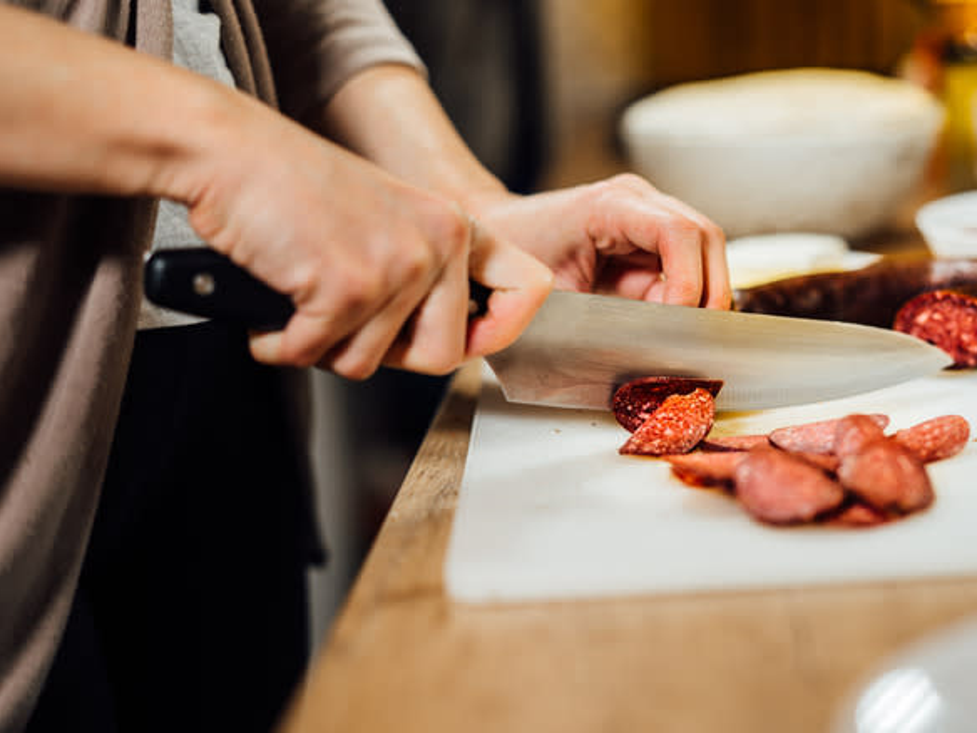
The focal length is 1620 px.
Query: How broad is the chef's knife? (in m)
Result: It's about 0.044 m across.
Query: Which is physically bigger? the chef's knife or the white ceramic bowl near column 785, row 149
Result: That would be the chef's knife.
Query: What's the as-the-crow-flies distance from the chorizo sausage near column 946, row 305 to the white ceramic bowl near column 785, row 149? (in m)
Result: Around 0.285 m, point to point.
Query: What depth would a depth sensor at the camera report for the chef's knife? (in m)
Result: 0.682 m.
